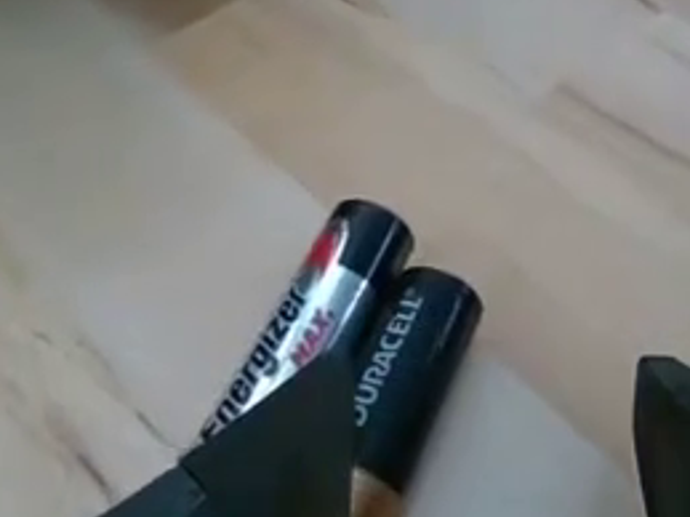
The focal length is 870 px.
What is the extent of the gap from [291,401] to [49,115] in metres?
0.101

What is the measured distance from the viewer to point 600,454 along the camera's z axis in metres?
0.126

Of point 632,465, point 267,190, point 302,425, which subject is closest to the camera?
point 302,425

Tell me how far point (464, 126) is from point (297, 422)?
92 mm

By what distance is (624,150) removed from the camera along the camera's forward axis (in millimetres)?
159

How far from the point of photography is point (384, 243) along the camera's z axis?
0.133 meters

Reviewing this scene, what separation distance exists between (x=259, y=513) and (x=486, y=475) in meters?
0.064

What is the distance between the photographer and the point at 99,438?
0.426 feet

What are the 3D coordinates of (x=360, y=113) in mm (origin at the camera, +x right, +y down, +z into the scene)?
(3, -28, 166)

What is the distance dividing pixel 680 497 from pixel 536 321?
0.177 feet

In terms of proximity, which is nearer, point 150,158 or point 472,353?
point 472,353

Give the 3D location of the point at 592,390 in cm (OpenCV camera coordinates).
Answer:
(3.8, 2.0, 13.2)

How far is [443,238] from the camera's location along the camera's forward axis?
0.149 m

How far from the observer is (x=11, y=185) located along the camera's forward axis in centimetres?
15.8

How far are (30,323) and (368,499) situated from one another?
0.062 metres

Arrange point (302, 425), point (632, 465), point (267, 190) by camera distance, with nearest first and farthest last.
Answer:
point (302, 425)
point (632, 465)
point (267, 190)

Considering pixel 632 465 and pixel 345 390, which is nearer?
pixel 345 390

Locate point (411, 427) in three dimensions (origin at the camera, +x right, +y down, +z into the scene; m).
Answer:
(0.009, 0.023, 0.120)

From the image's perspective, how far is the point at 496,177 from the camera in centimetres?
15.6

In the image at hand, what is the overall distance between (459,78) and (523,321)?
5.6 centimetres

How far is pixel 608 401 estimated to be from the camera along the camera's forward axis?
0.130 m

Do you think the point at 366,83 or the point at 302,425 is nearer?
the point at 302,425

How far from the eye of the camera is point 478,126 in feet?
0.536
